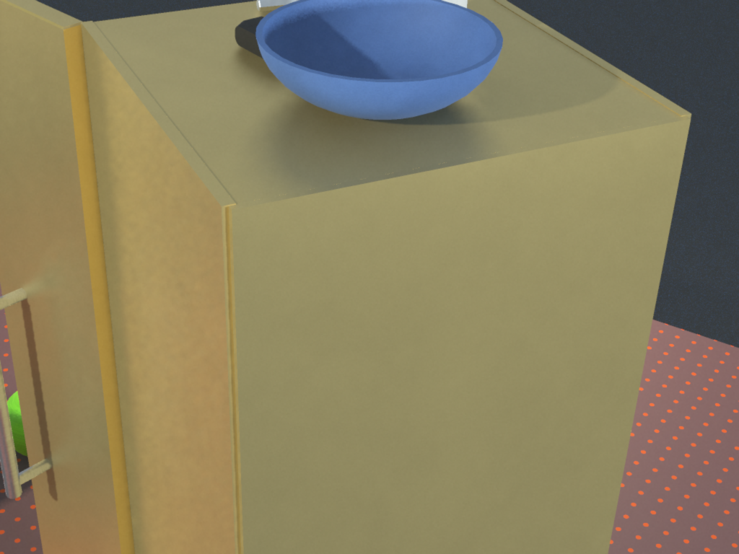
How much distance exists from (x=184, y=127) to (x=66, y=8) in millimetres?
3897

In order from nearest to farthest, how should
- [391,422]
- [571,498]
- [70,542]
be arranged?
[391,422]
[571,498]
[70,542]

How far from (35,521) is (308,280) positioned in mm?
699

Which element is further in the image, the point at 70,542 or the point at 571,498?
the point at 70,542

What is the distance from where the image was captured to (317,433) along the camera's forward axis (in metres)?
0.556

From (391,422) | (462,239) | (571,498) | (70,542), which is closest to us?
(462,239)

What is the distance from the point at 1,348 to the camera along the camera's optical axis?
1.332 m

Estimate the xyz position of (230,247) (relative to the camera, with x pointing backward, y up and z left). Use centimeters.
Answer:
(-48.5, 1.2, 5.6)

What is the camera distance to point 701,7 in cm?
441.7

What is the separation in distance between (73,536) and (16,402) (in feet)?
0.981

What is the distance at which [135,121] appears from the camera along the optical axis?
0.575 meters

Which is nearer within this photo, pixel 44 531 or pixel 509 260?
pixel 509 260

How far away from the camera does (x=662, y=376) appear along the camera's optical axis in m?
1.328

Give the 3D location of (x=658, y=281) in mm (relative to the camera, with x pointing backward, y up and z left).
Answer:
(-608, -2, -147)

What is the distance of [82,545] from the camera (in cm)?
88.2

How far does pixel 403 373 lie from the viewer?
56.0 cm

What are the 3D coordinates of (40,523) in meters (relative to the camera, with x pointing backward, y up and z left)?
(-0.925, -0.190, 0.254)

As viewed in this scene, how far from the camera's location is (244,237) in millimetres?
482

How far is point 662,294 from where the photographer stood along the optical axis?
2.752 metres

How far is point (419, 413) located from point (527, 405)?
6.5cm

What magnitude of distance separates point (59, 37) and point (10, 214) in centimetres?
16.2

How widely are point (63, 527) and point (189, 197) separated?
46.6 centimetres
